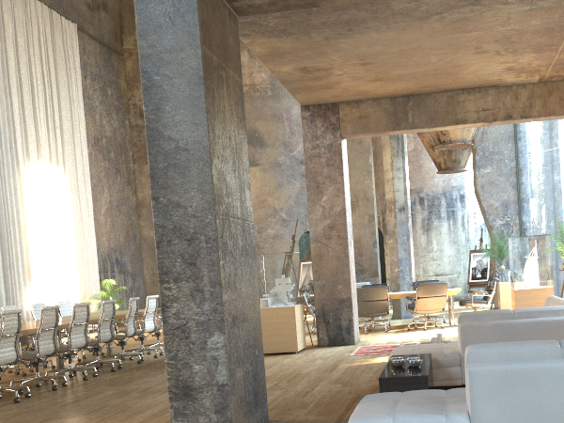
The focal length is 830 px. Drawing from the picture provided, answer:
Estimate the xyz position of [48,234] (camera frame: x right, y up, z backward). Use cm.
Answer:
(-589, -62, -2148)

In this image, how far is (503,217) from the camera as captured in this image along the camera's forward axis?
1904 centimetres

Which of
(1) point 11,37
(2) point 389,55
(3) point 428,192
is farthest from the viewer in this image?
(3) point 428,192

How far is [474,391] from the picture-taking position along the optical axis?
172 inches

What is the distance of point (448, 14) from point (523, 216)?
1610cm

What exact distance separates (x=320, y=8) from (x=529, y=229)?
694 inches

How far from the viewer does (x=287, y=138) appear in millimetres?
27652

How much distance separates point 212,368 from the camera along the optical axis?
18.5ft

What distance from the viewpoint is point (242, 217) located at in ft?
21.2

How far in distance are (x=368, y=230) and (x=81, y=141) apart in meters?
9.06

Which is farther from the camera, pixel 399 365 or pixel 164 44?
pixel 399 365

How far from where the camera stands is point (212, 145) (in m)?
5.81

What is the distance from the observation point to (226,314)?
18.7 feet

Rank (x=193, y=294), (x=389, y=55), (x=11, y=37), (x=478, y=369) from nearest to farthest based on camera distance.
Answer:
(x=478, y=369), (x=193, y=294), (x=389, y=55), (x=11, y=37)

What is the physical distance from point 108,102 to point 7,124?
22.4 feet

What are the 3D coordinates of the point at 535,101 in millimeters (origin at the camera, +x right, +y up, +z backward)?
(3876, 1661, -12808)

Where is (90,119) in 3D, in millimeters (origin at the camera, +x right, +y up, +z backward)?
(-5605, 2621, -25462)

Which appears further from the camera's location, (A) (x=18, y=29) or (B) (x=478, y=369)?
(A) (x=18, y=29)

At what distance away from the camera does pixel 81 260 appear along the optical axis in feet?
76.3

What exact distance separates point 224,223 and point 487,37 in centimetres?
556

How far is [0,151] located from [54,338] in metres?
10.4

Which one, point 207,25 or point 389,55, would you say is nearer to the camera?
point 207,25

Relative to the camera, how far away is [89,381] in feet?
35.2
